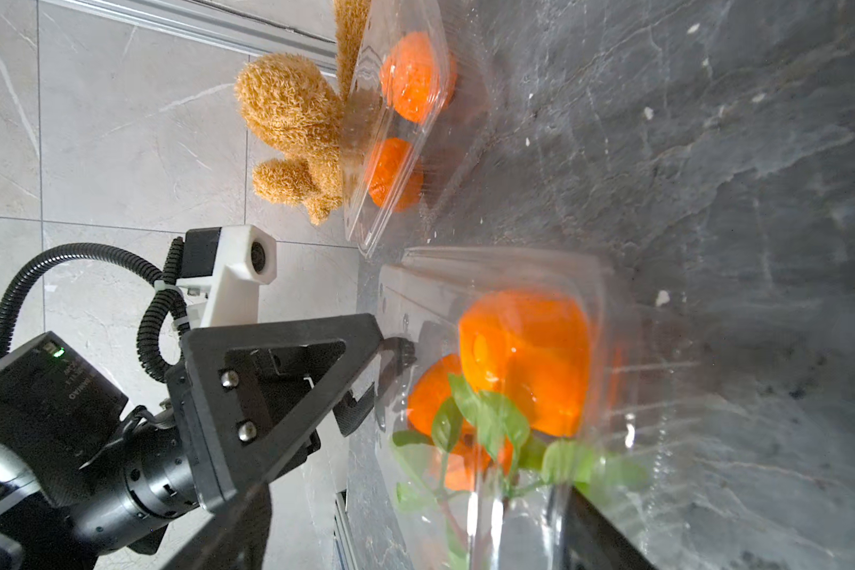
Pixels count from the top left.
(1) How do I reposition the tool tip sideways and up or down so it's aimed at the container at 422,109?
Solution: right 0.4 cm and up 8.4 cm
(2) Robot self-check: advance 30 cm in gripper direction; still short of the container at 422,109? Reply YES or NO.
Solution: NO
(3) The orange at 390,151 — how much sideways and how much up or down to line up?
Solution: left 1.9 cm and up 5.6 cm
